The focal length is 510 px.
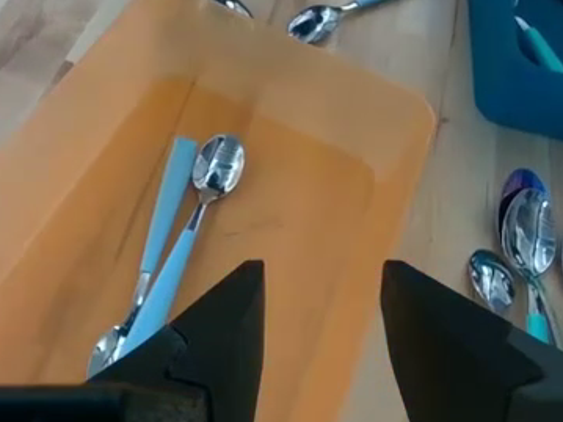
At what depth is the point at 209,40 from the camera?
0.34 meters

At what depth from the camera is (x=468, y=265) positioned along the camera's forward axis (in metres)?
0.33

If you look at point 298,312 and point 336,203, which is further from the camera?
point 336,203

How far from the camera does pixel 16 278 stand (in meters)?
0.27

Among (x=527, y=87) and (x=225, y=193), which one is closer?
(x=225, y=193)

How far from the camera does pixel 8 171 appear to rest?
296mm

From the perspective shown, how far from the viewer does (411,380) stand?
0.09 meters

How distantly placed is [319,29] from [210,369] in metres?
0.37

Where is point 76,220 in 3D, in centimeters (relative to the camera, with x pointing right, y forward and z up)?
(-11.8, 29.1, -0.5)

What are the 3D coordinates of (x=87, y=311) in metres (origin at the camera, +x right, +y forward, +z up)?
(-0.103, 0.270, -0.053)

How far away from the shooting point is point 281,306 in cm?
29.2

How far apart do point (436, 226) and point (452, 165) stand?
54 mm

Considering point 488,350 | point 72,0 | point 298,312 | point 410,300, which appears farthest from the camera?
point 72,0

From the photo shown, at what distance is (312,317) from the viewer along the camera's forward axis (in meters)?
0.29

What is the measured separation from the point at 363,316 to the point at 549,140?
0.22m

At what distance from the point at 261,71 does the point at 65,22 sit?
145 mm

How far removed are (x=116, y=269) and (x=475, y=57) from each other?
1.045 ft

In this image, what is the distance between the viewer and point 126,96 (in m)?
0.33

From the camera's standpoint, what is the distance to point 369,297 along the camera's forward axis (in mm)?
305

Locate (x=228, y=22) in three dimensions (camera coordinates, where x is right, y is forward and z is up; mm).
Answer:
(-33, 315, 118)

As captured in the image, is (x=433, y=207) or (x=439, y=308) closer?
(x=439, y=308)

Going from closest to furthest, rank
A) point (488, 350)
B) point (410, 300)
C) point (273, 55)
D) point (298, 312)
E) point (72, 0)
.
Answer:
point (488, 350) → point (410, 300) → point (298, 312) → point (273, 55) → point (72, 0)

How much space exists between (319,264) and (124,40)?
0.635 feet
